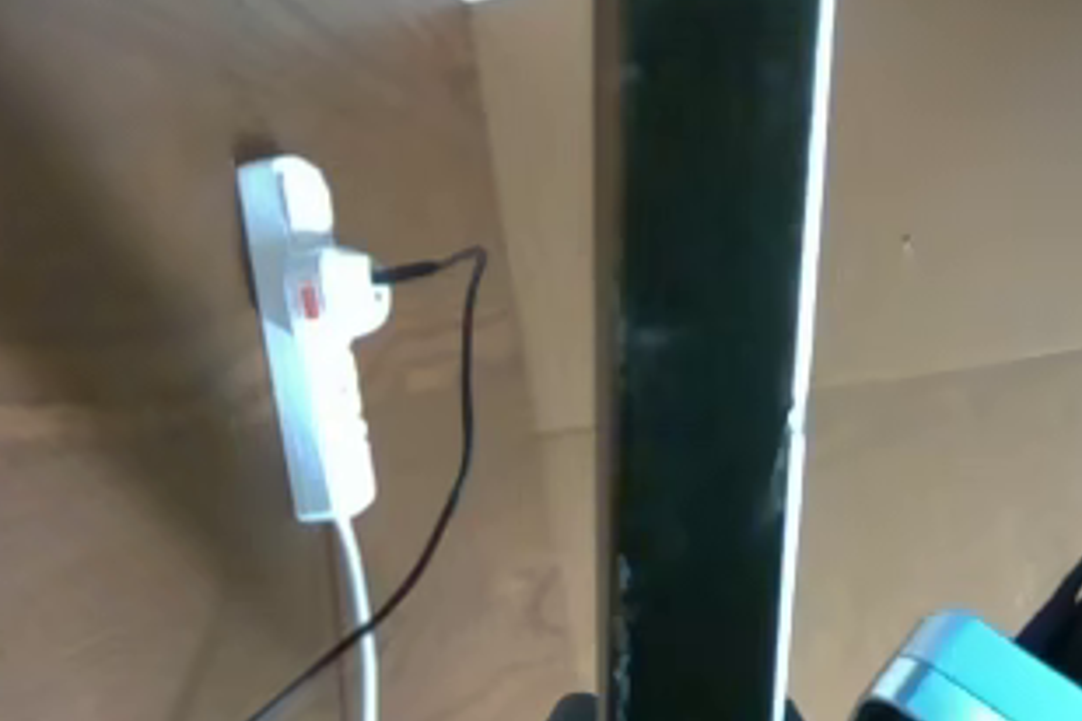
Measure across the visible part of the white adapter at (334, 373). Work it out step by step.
Physical size ≈ 20.6 cm
Edge pixels: (297, 160), (359, 511)
Apparent size = √((359 - 297)² + (511 - 160)²) = 356 px
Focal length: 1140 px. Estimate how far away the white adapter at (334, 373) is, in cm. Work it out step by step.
Depth = focal length · physical size / apparent size = 1140 · 20.6 / 356 = 66.0 cm
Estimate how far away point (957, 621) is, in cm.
18.8
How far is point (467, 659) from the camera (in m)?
0.843
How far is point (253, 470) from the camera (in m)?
0.607
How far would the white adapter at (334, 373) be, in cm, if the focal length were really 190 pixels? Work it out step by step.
Depth = focal length · physical size / apparent size = 190 · 20.6 / 356 = 11.0 cm
